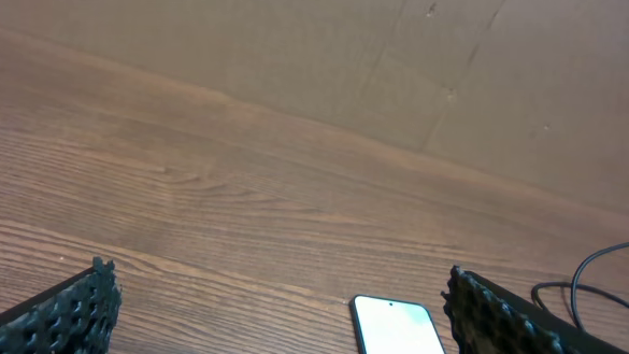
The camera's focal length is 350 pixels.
> How far left or right should I steer the arm to line up with the phone seen at (394,322)? Round it.
9 centimetres right
> The phone seen at (394,322): how far in front of the fingers, along the direction the hand points? Round it.
Approximately 14 centimetres
